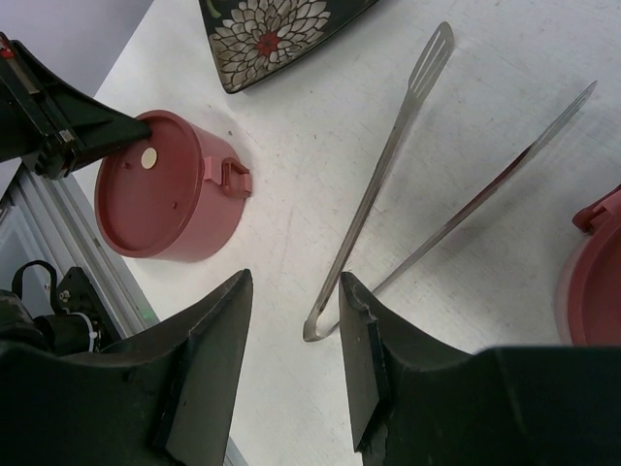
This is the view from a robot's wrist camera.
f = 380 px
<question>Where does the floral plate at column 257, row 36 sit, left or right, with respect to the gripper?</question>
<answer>left</answer>
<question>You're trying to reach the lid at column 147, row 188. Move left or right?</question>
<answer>left</answer>
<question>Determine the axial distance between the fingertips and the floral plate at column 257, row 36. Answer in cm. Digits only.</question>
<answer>33.7</answer>
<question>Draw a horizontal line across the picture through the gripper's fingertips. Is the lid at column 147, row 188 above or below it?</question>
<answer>Above.</answer>
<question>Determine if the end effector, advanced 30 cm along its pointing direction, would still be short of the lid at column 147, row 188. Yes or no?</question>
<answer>No.</answer>
